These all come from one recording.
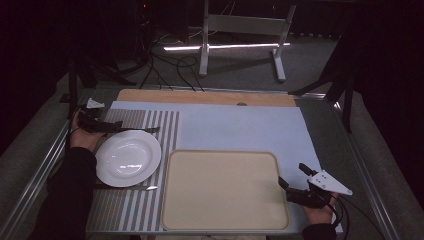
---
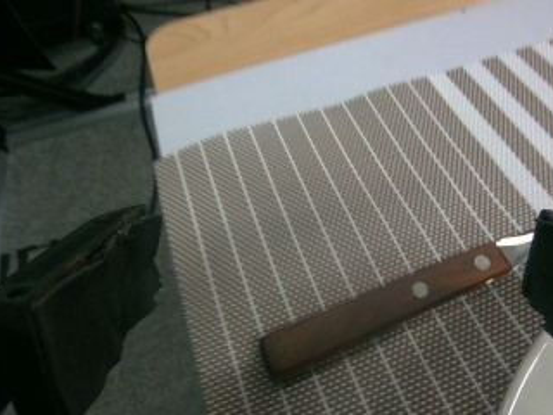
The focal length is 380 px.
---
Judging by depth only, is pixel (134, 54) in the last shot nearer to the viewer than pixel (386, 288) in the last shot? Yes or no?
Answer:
No.
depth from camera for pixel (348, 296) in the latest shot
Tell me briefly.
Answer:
0.145 metres from the camera.
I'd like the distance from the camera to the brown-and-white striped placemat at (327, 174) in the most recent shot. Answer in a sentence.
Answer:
I'd estimate 0.174 metres.
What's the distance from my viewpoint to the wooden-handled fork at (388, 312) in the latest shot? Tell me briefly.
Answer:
Close to 0.132 metres.
